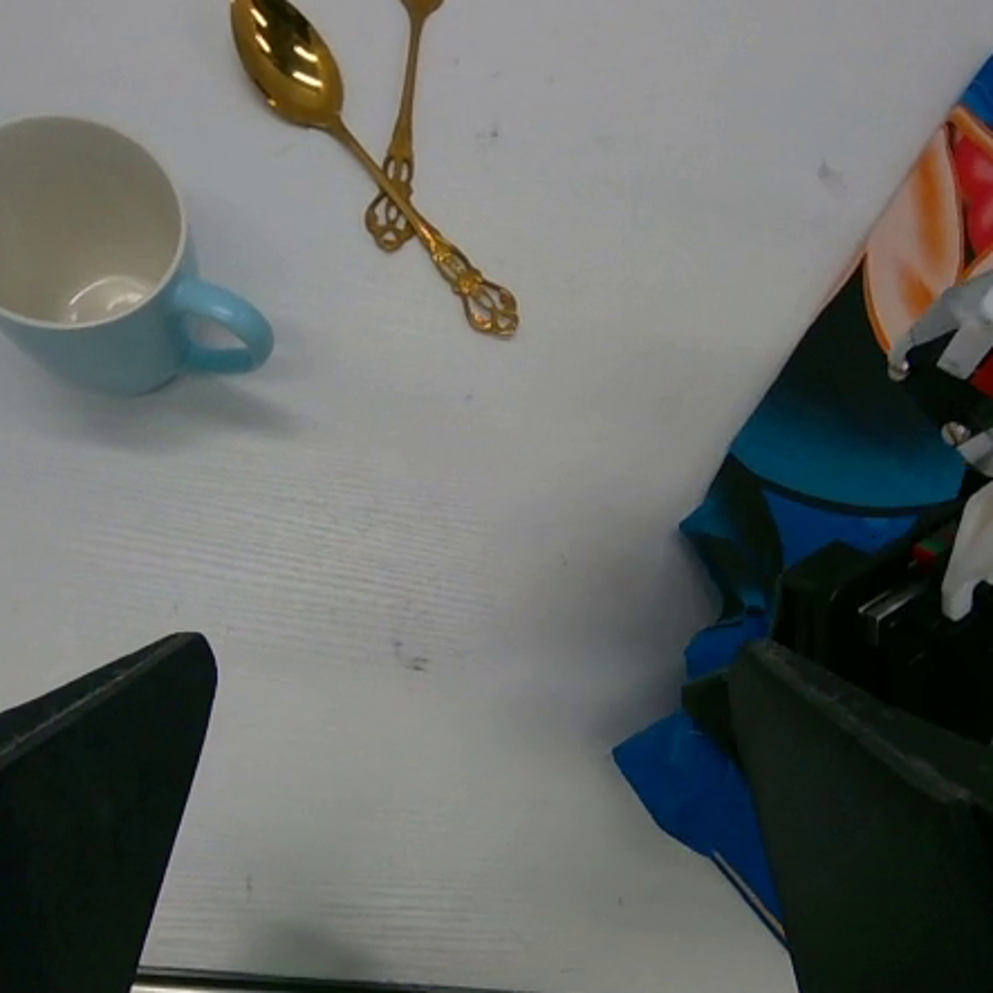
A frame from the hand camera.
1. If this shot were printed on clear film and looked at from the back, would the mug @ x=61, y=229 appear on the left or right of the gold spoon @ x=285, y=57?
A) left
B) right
B
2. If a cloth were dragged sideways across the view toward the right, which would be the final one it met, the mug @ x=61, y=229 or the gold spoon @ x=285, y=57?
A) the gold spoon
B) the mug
A
